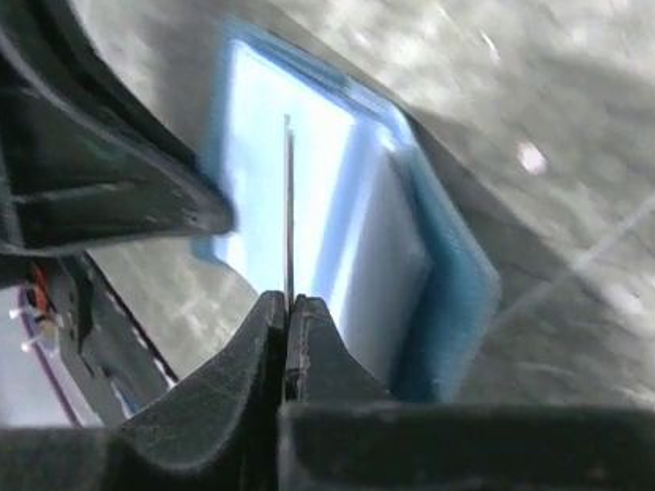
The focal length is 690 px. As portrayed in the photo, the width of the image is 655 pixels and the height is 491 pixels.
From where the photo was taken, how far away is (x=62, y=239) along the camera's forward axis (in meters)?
0.261

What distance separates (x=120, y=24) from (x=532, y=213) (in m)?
0.238

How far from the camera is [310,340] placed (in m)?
0.113

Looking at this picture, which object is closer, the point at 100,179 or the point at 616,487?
the point at 616,487

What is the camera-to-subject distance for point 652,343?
0.159 metres

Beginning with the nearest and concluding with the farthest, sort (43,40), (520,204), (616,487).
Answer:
(616,487) < (520,204) < (43,40)

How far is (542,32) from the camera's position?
16.0cm

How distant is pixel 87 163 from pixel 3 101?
3.5cm

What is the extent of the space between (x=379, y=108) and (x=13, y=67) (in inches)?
5.00

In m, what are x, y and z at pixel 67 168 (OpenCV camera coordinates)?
(-0.096, -0.029, 0.251)

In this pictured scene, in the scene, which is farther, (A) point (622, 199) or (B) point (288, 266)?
(B) point (288, 266)

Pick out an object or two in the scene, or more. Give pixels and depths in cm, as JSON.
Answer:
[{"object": "open holder", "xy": [338, 218], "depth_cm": 21.8}]

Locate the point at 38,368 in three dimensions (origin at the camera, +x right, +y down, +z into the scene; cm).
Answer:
(-25.7, 10.9, 60.9)

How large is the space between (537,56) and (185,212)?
14.9 centimetres

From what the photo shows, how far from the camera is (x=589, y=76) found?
0.154 metres

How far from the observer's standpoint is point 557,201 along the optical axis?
0.169 m

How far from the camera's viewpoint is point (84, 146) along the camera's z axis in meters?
0.248

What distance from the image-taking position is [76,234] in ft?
0.861
